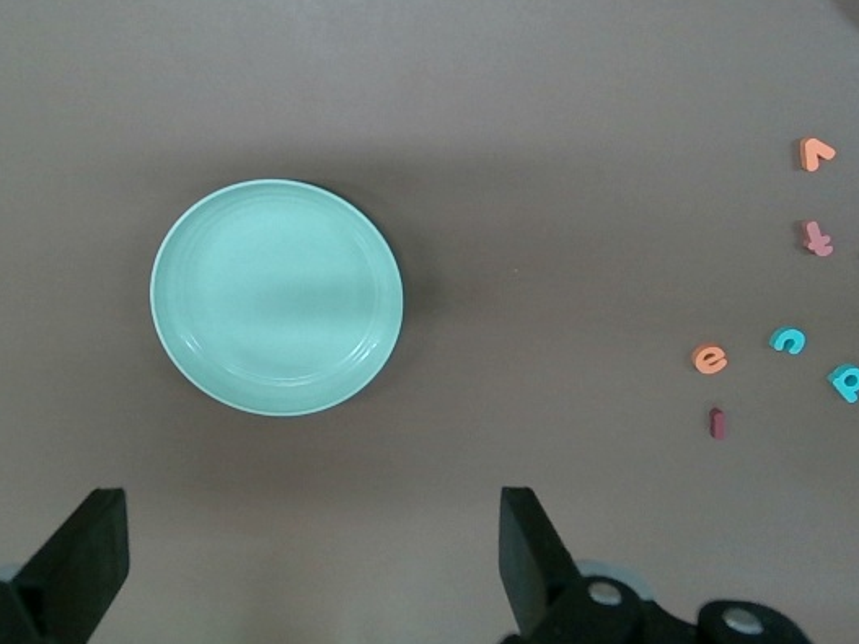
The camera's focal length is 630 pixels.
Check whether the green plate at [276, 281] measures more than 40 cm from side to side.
No.

